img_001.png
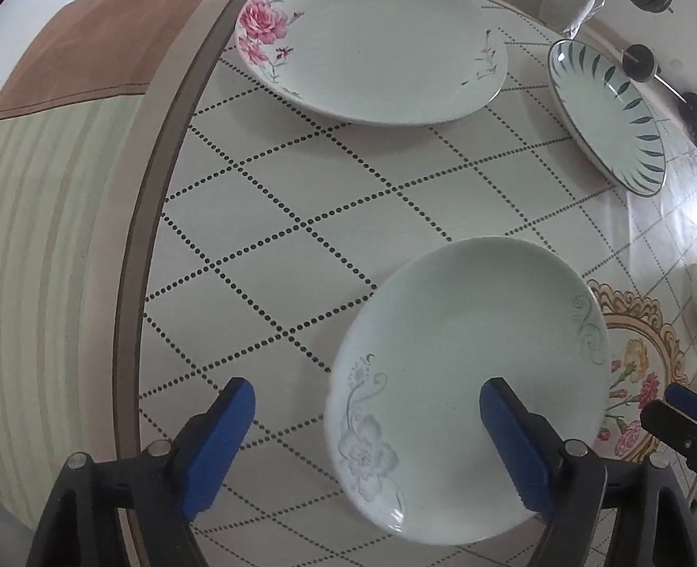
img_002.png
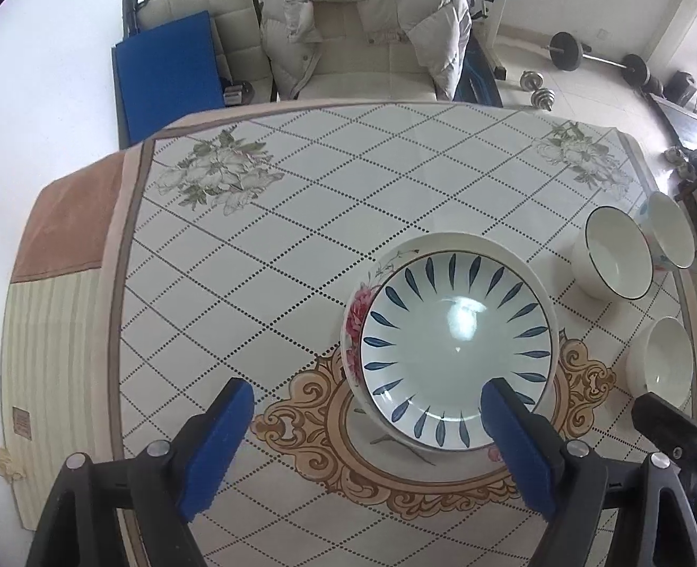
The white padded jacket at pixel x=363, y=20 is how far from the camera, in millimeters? approximately 669 mm
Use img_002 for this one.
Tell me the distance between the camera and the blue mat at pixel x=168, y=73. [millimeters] approximately 652 mm
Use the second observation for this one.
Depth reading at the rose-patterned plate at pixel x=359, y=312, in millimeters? approximately 276 mm
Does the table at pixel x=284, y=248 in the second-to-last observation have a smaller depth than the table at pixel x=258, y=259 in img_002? yes
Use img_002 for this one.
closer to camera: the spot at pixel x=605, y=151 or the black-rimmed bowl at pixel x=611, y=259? the black-rimmed bowl at pixel x=611, y=259
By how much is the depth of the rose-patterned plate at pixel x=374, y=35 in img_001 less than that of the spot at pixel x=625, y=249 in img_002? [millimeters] 99 mm
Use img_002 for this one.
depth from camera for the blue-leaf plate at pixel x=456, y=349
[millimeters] approximately 283 mm
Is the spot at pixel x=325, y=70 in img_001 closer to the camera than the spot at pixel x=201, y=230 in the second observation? yes
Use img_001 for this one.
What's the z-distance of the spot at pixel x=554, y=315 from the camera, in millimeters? approximately 181 mm
